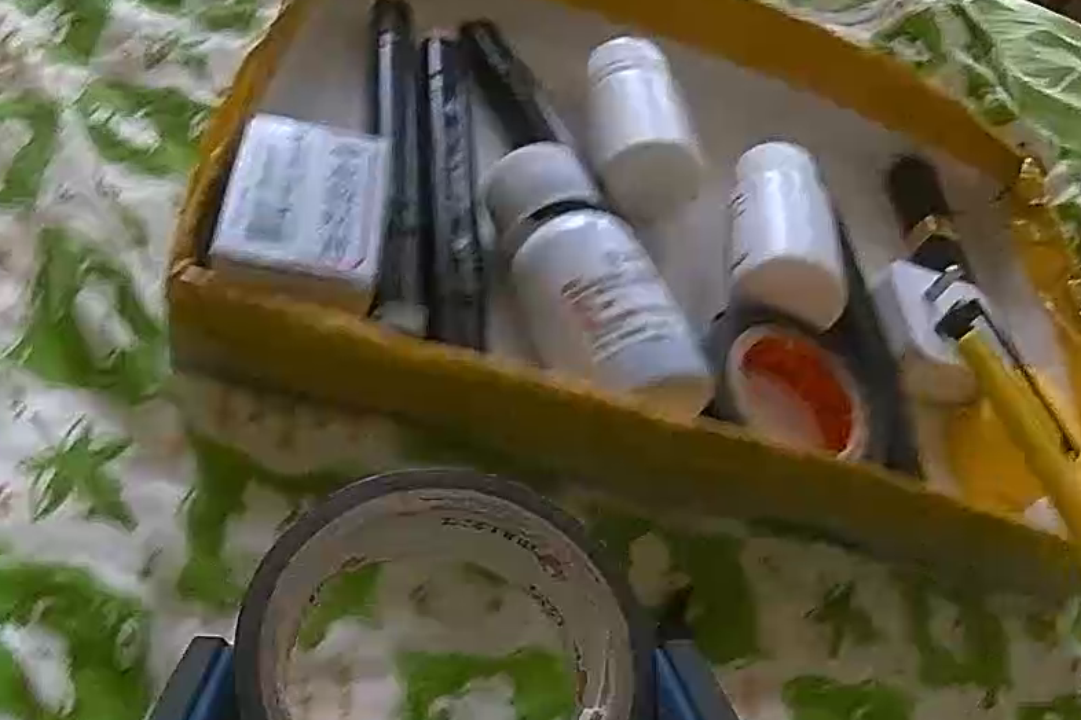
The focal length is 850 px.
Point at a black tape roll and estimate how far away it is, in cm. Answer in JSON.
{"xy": [471, 517], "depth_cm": 12.1}
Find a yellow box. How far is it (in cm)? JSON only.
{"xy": [539, 418], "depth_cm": 17.7}
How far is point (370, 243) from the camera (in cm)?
17.5
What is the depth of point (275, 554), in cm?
11.4
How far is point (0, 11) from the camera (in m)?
0.207
